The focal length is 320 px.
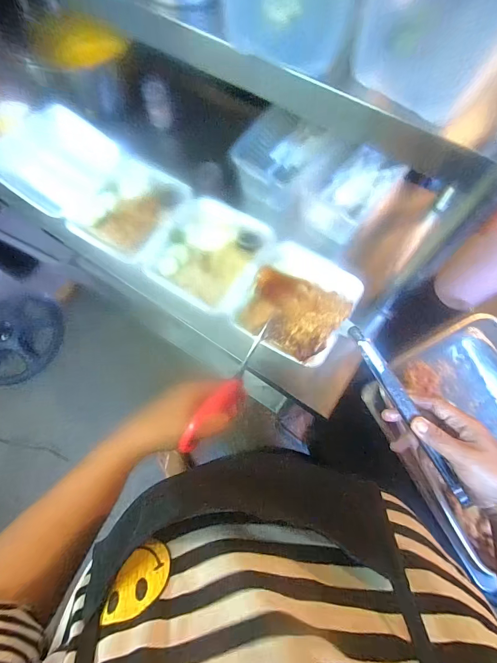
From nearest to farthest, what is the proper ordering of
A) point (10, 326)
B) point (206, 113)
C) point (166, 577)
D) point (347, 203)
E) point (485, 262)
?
point (166, 577) < point (485, 262) < point (347, 203) < point (206, 113) < point (10, 326)

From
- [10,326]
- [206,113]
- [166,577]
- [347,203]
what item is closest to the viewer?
[166,577]

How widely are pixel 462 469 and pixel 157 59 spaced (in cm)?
83.5

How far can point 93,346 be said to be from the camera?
1320 millimetres

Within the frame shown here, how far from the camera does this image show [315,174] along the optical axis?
0.634 metres

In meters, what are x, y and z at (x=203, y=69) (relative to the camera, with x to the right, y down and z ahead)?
(-0.091, -0.529, 0.645)

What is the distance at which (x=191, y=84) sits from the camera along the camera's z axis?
653 mm

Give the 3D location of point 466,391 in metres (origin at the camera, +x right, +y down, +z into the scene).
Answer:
(0.378, 0.103, 0.553)

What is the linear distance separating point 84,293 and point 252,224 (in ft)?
3.393

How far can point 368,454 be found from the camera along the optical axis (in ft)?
1.766

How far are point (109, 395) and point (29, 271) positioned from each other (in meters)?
0.583

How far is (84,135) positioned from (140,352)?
2.891ft

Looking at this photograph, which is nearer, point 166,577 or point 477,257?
point 166,577

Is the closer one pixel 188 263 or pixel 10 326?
pixel 188 263

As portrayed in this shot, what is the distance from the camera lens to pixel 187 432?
346mm

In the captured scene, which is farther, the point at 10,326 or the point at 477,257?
the point at 10,326

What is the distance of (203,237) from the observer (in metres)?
0.566

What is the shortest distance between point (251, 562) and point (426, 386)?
426mm

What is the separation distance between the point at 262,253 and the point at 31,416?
1246 millimetres

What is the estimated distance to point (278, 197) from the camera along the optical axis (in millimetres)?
590

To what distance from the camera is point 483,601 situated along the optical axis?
0.231 meters

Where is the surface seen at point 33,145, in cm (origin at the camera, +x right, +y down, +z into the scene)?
(-40.5, -34.9, 60.1)

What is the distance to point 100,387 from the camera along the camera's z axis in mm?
1304
